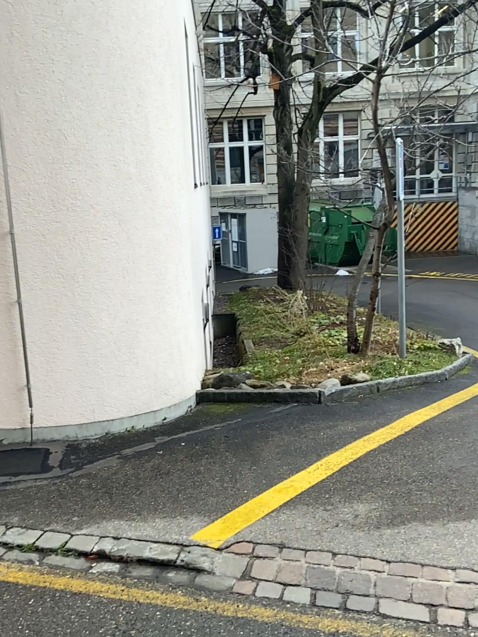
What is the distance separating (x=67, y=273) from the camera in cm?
438

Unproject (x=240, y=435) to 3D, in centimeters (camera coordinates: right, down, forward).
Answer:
(1, 74, 455)

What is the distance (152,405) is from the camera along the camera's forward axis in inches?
193

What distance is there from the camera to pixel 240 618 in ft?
8.67

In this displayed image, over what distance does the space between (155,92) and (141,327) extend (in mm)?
1544

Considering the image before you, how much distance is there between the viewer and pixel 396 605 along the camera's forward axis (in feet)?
8.90

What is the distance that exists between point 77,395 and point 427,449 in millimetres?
2174

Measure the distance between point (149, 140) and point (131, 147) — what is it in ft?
0.56

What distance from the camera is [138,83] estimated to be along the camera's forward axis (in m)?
4.59

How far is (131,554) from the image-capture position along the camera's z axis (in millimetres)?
3117

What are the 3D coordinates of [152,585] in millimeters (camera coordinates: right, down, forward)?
(-346, 1062, 2885)

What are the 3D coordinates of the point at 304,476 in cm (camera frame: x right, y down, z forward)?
(36, 85, 391)

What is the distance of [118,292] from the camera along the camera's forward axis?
4.62 meters

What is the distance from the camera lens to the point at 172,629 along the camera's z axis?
8.50 ft

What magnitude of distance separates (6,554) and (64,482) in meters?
0.74

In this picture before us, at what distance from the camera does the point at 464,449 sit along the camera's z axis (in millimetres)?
4353

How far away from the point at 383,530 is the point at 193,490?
3.32 feet
